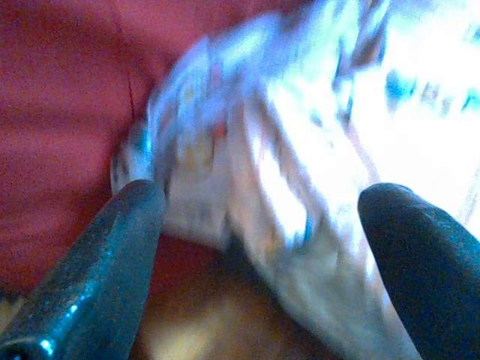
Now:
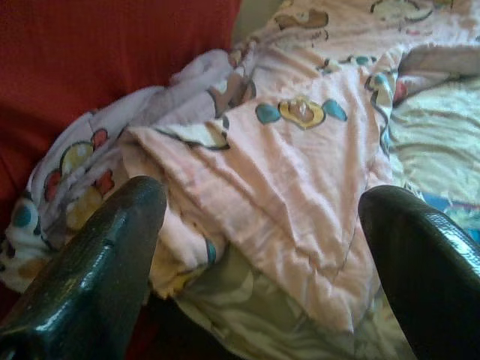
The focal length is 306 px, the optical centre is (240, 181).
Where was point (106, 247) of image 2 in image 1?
on the gripper
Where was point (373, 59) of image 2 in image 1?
out of view
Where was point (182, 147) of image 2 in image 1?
[314, 124]
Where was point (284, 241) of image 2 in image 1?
hidden
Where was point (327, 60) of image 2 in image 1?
out of view
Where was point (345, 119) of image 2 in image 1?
out of view
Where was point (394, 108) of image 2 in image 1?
out of view
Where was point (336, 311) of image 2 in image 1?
hidden
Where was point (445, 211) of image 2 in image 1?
out of view
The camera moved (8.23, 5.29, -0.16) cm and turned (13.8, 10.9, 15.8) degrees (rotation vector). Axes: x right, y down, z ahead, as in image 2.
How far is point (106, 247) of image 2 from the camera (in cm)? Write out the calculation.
Match in image 1: it moves with the camera, so can't triangulate
Depth by eye ≈ 6.3 cm
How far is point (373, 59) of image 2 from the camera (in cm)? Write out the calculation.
Match in image 1: out of view, so can't triangulate
Depth by eye ≈ 69.5 cm
